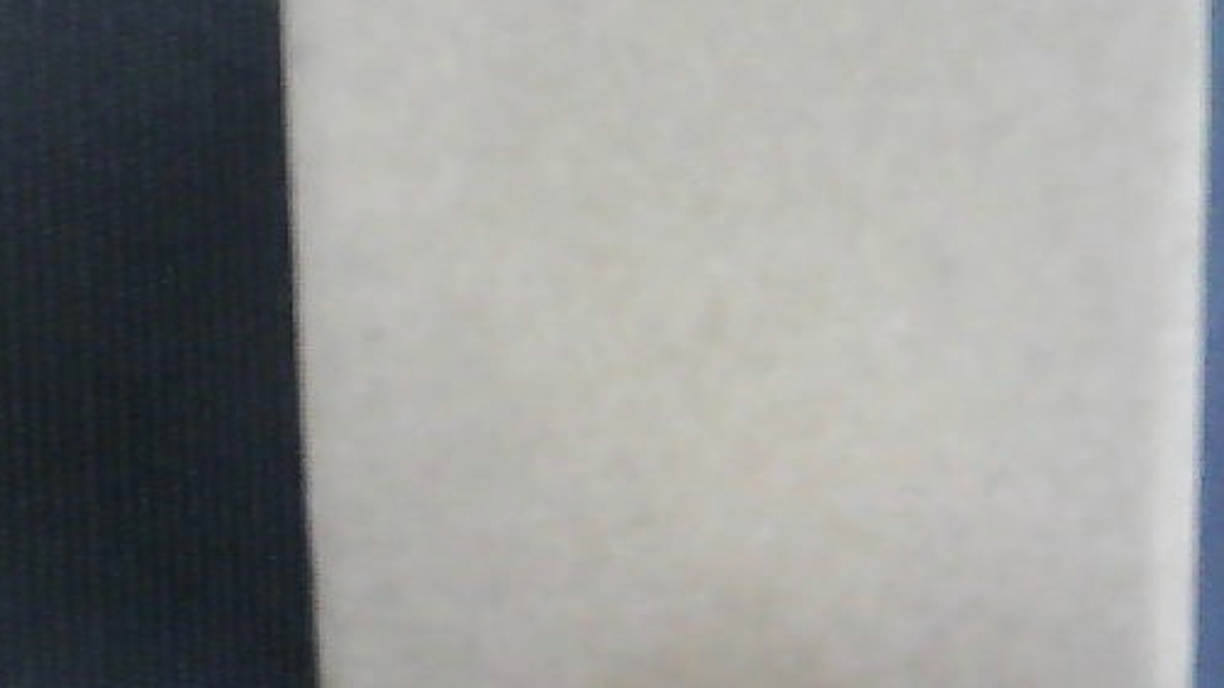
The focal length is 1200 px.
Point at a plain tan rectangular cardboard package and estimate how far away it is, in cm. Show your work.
Position in the image: (749, 213)
Edges: (310, 458), (1193, 458)
Span in the image = 1193 - 310 = 883 px
True span ≈ 5.3 cm
Depth = focal length * true span / span in the image = 1200 * 5.3 / 883 = 7.2 cm
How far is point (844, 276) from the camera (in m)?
0.071
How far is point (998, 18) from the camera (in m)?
0.069
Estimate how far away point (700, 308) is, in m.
0.071
